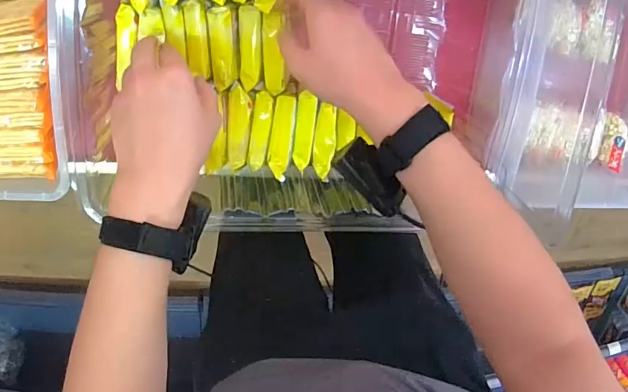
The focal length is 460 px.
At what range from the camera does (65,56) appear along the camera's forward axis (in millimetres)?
340

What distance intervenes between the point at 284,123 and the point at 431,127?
18.3 cm

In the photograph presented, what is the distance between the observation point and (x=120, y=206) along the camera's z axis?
12.62 inches

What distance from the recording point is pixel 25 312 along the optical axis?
1224 mm

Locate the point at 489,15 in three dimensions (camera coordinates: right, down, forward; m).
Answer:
(0.234, -0.236, 0.543)

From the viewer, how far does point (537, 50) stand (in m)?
0.43

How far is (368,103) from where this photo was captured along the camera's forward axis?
356mm

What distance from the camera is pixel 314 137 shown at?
19.91 inches

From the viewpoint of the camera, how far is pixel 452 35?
1.762 feet

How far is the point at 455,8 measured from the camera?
1.722ft

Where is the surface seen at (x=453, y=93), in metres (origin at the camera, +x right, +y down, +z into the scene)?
(0.182, -0.131, 0.564)

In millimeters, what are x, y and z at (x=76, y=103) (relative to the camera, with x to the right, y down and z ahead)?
(-211, -83, 365)

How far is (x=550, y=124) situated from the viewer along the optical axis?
21.51 inches
